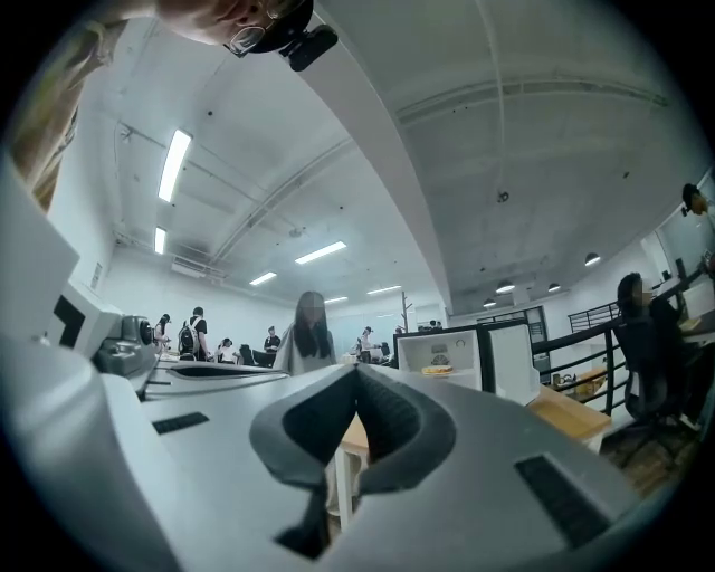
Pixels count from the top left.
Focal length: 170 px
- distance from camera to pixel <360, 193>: 8.8 feet.
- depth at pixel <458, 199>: 8.4 feet.
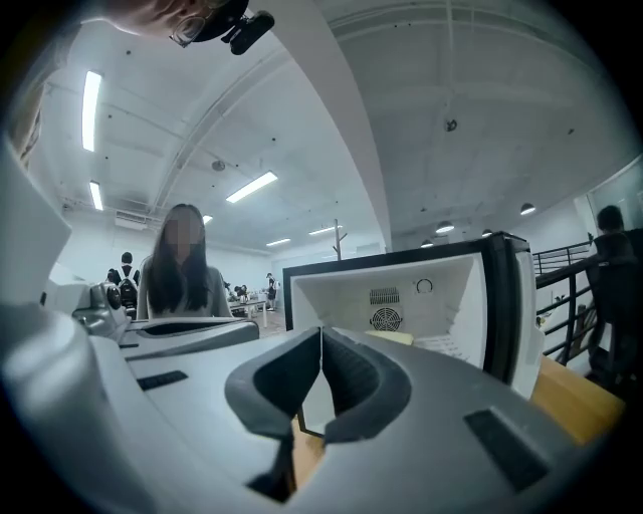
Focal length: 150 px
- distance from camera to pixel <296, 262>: 18.8 feet.
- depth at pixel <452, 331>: 0.9 feet.
